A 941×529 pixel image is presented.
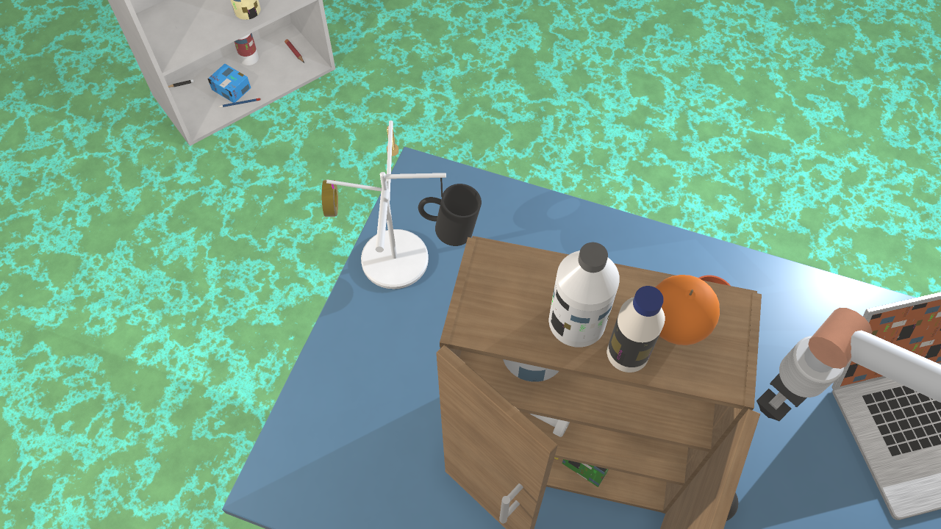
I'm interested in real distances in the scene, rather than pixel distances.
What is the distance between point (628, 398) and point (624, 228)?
0.590 m

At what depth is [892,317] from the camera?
4.546 ft

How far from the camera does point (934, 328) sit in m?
1.442

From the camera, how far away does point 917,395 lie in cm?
151.0

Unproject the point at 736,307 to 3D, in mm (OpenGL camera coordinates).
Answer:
(325, -53, -1060)

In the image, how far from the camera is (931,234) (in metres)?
2.476

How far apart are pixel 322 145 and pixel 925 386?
1.949 m

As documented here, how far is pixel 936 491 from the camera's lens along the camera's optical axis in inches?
56.14

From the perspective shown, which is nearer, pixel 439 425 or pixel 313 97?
pixel 439 425

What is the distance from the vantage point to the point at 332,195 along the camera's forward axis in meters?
1.444

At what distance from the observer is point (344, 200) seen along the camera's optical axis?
253.0 centimetres

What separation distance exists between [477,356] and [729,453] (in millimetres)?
363

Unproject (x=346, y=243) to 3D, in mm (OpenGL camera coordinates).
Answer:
(-351, 59, -2456)

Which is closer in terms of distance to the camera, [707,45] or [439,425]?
[439,425]

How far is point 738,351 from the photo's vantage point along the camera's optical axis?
3.381 feet

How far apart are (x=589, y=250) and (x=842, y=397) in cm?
82.8

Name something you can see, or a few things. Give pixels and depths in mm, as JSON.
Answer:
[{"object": "bottle", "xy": [583, 295], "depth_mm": 933}, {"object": "mug", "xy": [459, 205], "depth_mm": 1544}]

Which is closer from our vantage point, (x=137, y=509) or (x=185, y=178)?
(x=137, y=509)
